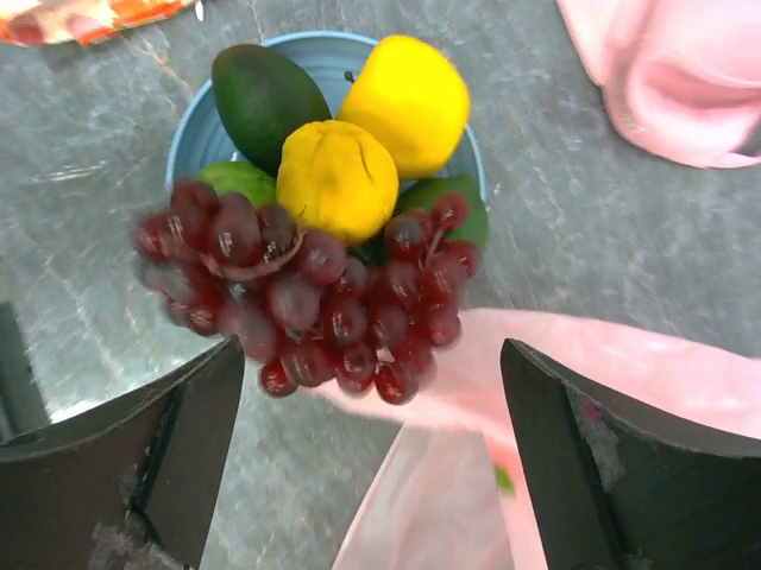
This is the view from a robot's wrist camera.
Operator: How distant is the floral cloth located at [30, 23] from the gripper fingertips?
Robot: 26.9 centimetres in a straight line.
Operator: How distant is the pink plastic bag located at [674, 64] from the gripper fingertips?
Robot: 28.4 centimetres in a straight line.
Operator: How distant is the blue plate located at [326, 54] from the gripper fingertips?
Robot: 21.9 centimetres in a straight line.
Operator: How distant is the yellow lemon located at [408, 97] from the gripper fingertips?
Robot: 15.5 centimetres in a straight line.
